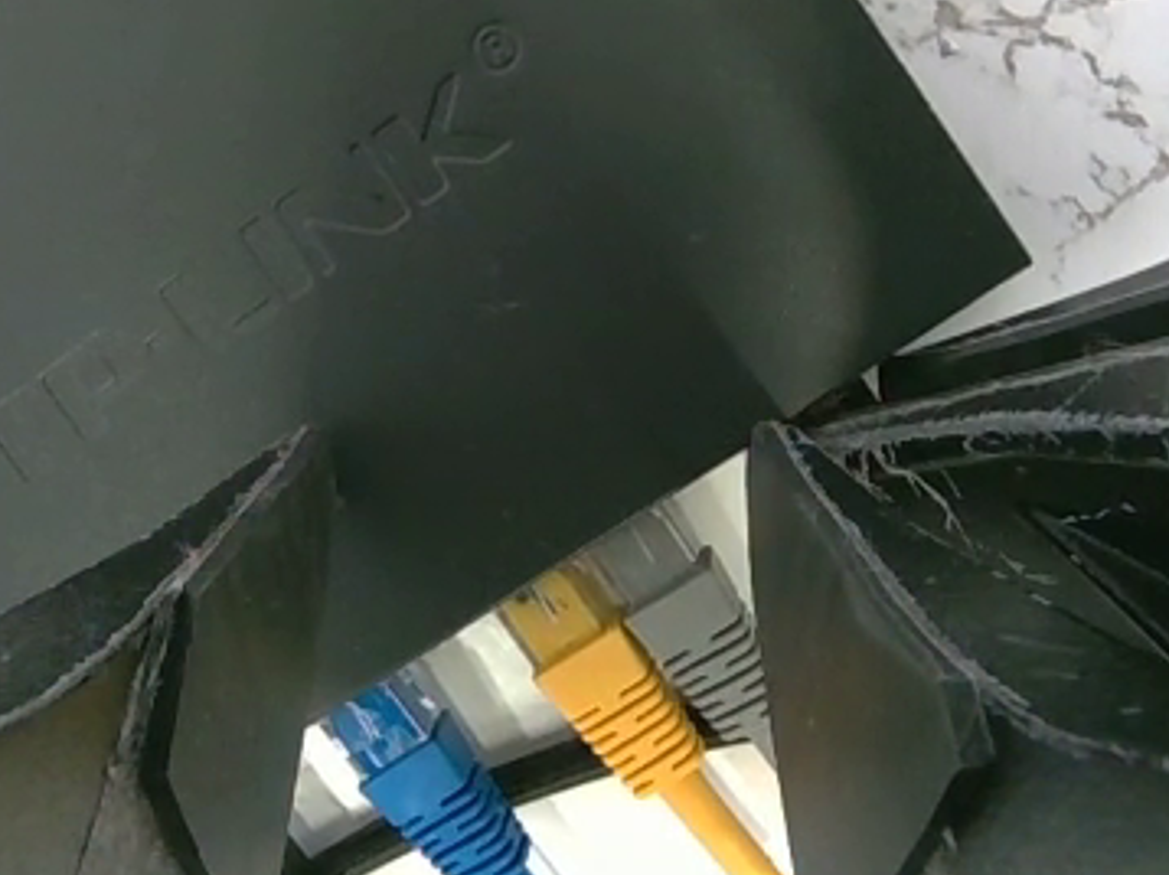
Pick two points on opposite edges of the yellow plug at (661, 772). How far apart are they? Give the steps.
True span ≈ 1.1 cm
Endpoints: (634, 792), (703, 743)
Span in the image = √((703 − 634)² + (792 − 743)²) = 85 px
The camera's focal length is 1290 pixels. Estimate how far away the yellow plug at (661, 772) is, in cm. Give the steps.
Distance from the camera = focal length × true span ÷ span in the image = 1290 × 1.1 ÷ 85 = 16.7 cm
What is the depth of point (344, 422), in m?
0.152
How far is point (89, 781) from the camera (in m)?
0.069
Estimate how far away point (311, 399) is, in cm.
15.2
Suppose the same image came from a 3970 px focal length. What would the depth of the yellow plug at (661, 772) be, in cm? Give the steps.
Distance from the camera = focal length × true span ÷ span in the image = 3970 × 1.1 ÷ 85 = 51.4 cm
